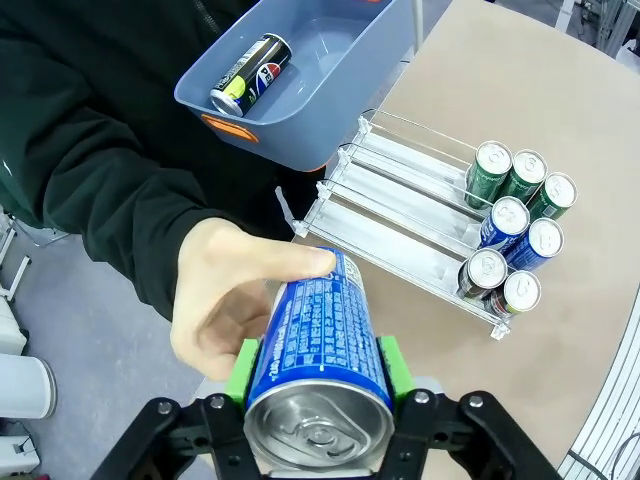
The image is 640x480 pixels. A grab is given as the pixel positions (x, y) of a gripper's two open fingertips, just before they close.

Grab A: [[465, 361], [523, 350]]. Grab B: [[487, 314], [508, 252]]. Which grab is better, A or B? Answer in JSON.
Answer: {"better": "B", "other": "misses"}

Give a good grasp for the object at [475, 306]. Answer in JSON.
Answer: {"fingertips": [[452, 274], [508, 264]]}

